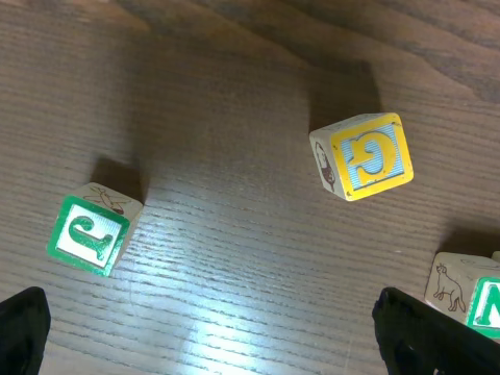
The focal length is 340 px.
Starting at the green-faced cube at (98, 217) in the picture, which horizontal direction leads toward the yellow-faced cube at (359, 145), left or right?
right
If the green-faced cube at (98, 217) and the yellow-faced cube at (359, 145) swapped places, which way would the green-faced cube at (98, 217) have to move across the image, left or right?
right
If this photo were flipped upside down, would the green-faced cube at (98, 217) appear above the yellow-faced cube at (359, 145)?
yes
